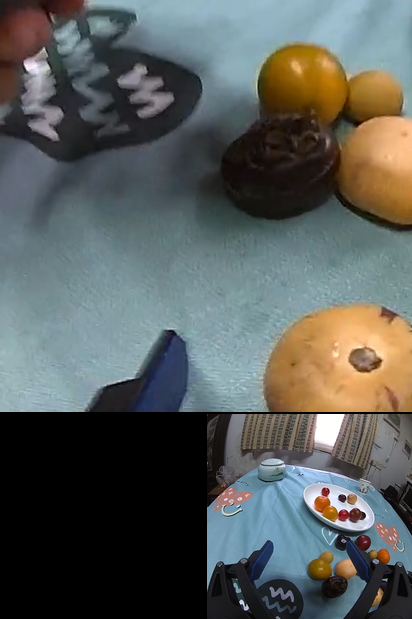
1. Which one is closer up, the yellow-green tomato-like globe at (303,83) or the round tan melon at (352,397)?
round tan melon
2. closer one? the spot at (366,95) / the spot at (272,263)
spot at (272,263)
3. i need the depth for the spot at (194,317)
Report lengths in centimetres. Just the number.
15.4
4. What's the depth of the spot at (24,239) in this frame? Report lengths in centimetres. Just the number.
18.0
5. Along the viewing direction, how far away is the spot at (365,381)? Report lengths in centimetres. Just the number.
10.3
6. Need depth of the spot at (269,267) from the camera. Report lengths in centimetres. Just the number.
16.3
7. Camera-to-spot at (44,292) range? Report lengths in centimetres. Just the number.
16.4
8. The yellow-green tomato-like globe at (303,83) and the spot at (44,292): distance? Report lengths in centimetres. Just the number.
12.6
